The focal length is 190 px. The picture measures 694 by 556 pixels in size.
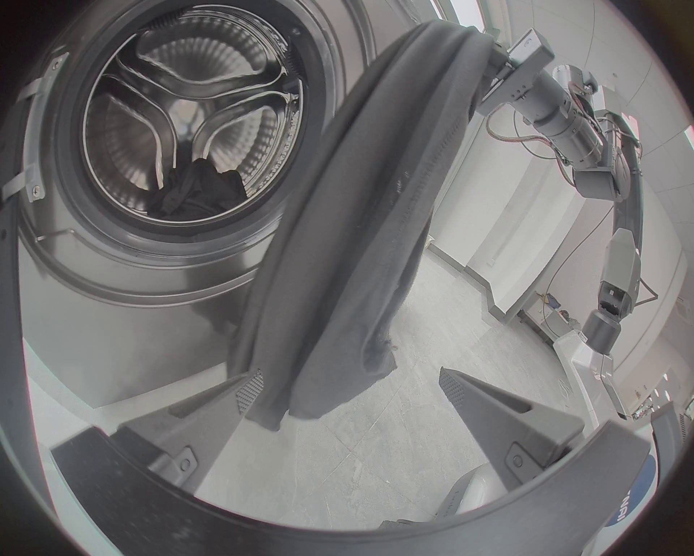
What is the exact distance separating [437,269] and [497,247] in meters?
1.096

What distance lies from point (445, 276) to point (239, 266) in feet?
6.080

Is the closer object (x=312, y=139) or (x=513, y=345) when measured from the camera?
(x=312, y=139)

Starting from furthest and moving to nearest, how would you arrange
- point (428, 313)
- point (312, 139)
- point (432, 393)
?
point (428, 313) > point (432, 393) > point (312, 139)

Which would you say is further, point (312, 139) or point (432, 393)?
point (432, 393)

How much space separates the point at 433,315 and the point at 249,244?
1.019 m

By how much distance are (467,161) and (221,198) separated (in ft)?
8.089

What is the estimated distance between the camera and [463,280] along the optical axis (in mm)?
1941

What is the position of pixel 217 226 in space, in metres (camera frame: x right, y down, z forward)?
(-0.199, -0.079, 0.251)

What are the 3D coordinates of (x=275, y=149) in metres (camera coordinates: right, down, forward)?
(-0.199, -0.361, 0.448)

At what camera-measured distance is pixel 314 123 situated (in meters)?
0.219

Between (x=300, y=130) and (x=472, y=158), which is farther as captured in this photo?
(x=472, y=158)

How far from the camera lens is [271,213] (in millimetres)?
256

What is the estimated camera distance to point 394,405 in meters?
0.475

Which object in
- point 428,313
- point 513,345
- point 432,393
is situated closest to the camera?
point 432,393

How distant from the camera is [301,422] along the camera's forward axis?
352 mm

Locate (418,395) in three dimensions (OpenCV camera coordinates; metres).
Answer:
(0.235, 0.386, 0.530)

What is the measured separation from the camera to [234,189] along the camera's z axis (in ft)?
1.043

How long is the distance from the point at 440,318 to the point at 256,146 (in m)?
1.147

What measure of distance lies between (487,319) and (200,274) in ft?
5.936

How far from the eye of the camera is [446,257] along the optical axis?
2250 mm

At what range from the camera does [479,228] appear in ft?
6.293

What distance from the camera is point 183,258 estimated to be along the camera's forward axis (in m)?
0.187
